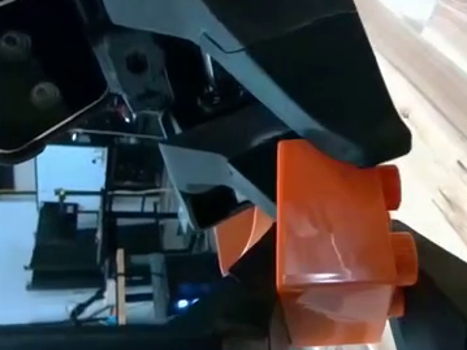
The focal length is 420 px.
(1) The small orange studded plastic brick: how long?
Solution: 3.9 cm
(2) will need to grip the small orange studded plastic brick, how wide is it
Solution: 2.5 cm
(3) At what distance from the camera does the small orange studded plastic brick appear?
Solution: 7.8 cm
